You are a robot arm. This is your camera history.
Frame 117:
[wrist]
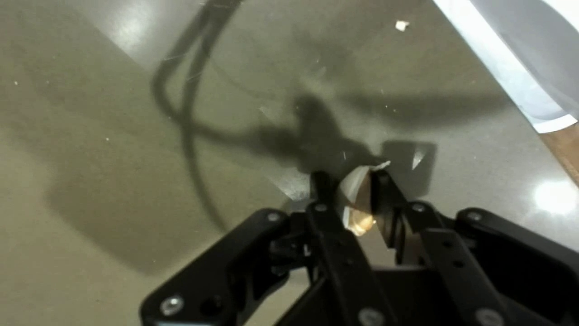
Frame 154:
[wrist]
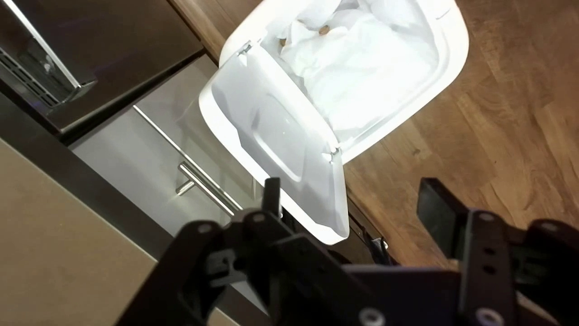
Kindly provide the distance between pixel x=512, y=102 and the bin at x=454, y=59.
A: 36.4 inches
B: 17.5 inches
A
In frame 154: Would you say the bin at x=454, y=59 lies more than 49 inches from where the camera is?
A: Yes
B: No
B
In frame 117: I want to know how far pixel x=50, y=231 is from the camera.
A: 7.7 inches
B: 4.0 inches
A
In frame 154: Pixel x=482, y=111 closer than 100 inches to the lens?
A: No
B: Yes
B
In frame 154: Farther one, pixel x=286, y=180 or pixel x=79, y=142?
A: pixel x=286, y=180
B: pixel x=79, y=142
A
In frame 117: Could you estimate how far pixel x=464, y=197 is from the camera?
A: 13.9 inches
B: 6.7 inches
B
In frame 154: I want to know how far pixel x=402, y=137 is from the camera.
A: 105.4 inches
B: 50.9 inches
B
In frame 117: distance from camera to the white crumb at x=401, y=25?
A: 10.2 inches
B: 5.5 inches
B
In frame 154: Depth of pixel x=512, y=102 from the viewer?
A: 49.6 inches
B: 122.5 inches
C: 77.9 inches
A
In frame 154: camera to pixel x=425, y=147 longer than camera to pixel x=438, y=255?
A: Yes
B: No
B
